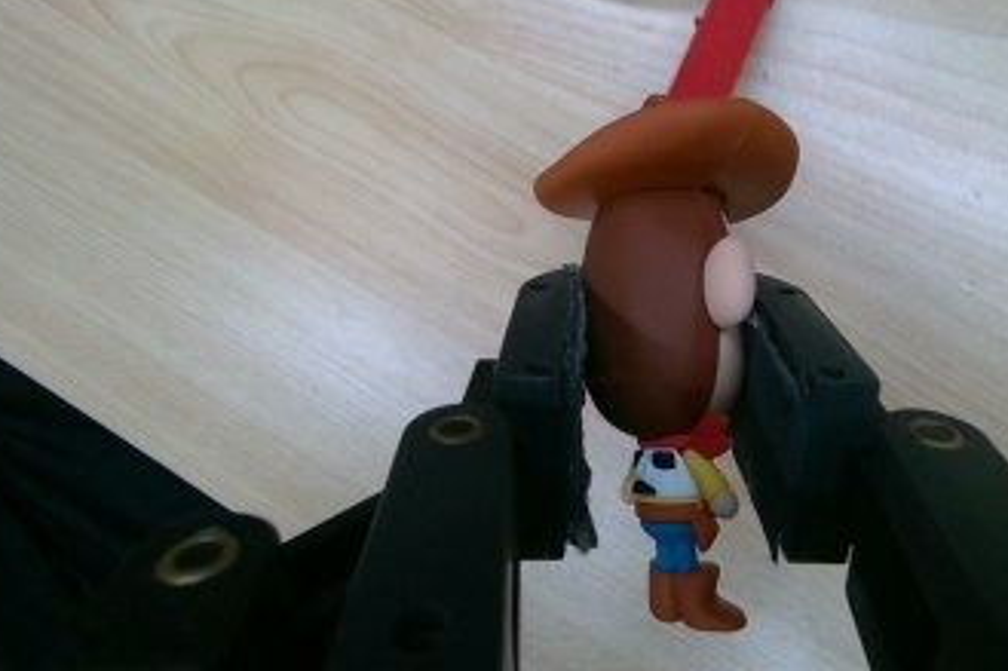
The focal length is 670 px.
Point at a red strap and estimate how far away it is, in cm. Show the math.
Location: (739, 1)
Edges: (699, 18), (752, 42)
Span in pixels = √((752 − 699)² + (42 − 18)²) = 58 px
True span ≈ 1.8 cm
Depth = focal length × true span ÷ span in pixels = 670 × 1.8 ÷ 58 = 20.8 cm
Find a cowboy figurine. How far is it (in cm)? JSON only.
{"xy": [687, 166], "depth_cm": 9.7}
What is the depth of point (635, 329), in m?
0.094
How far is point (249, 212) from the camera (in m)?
0.240
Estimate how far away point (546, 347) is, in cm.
8.3
